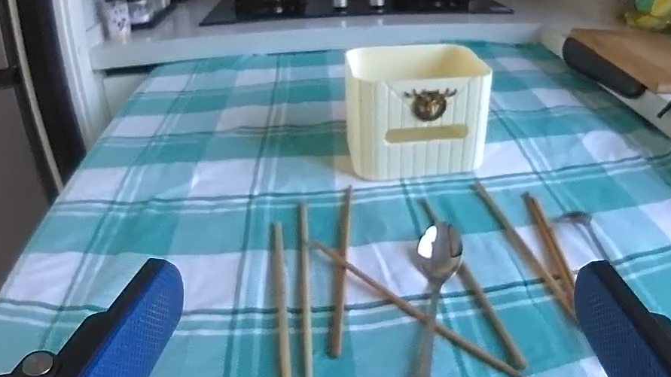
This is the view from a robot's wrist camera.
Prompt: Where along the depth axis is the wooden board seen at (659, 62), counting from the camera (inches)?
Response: 28.4 in

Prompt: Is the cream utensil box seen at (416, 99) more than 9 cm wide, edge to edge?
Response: yes

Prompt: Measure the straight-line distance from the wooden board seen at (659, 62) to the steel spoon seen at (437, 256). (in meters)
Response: 0.599 m

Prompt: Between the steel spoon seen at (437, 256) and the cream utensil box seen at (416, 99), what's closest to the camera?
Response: the steel spoon

